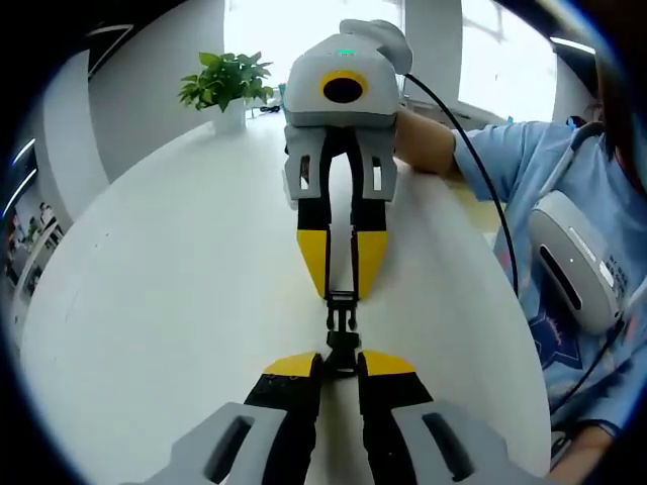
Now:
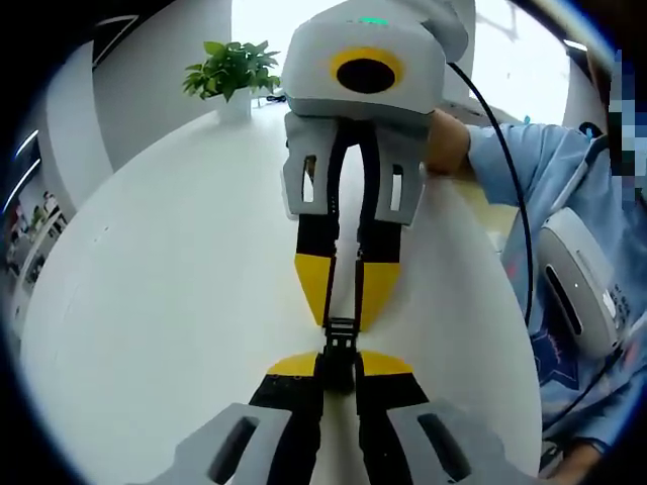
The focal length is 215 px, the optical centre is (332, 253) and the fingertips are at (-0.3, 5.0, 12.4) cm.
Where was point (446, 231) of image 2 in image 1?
[435, 220]
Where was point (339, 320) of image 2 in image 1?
[339, 293]
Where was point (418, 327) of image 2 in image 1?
[412, 305]
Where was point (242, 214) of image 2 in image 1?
[241, 216]
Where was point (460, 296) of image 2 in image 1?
[452, 277]
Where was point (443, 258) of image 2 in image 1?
[433, 243]
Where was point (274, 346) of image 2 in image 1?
[273, 335]
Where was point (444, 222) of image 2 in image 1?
[432, 212]
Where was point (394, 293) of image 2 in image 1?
[386, 265]
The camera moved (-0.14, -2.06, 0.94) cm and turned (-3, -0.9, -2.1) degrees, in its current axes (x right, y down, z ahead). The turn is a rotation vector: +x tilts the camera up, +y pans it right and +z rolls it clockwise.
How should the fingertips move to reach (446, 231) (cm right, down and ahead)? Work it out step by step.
Match in image 1: (435, 220)
Lens distortion: small
Corrected for the turn = (435, 220) rotated by (3, 0.9, 2.1) degrees = (442, 212)
Parallax in y = 212 - 231 = -19 px
Pixels from centre = 212 - 253 = -41 px
Depth = (focal length × move down - pixels from centre × move ahead) / parallax = (215 × (-2.06) - (-41) × 0.94) / (-19) = (-442.9 - (-38.54)) / (-19) = -404.36 / (-19) = 21.3 cm
Right of the camera ≈ 12.5 cm
Down from the camera ≈ -2.4 cm
Offset = (right, down, depth) - fingertips = (12.5, -2.4, 21.3) - (-0.3, 5.0, 12.4) = (12.8, -7.4, 8.9) cm
Is that point where the fingertips would close? no
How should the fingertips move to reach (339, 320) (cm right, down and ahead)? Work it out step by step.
Match in image 1: (339, 293)
Lens distortion: small
Corrected for the turn = (339, 293) rotated by (3, 0.9, 2.1) degrees = (341, 282)
Parallax in y = 282 - 320 = -38 px
Pixels from centre = 282 - 253 = 29 px
Depth = (focal length × move down - pixels from centre × move ahead) / parallax = (215 × (-2.06) - 29 × 0.94) / (-38) = (-442.9 - 27.26) / (-38) = -470.16 / (-38) = 12.4 cm
Right of the camera = (x - centre x) × depth / focal length = (339 - 332) × 12.4 / 215 = 0.4 cm
Down from the camera = (y - centre y) × depth / focal length = (320 - 253) × 12.4 / 215 = 3.9 cm
Offset = (right, down, depth) - fingertips = (0.4, 3.9, 12.4) - (-0.3, 5.0, 12.4) = (0.7, -1.1, 0.0) cm
Is that point where the fingertips would close? maybe
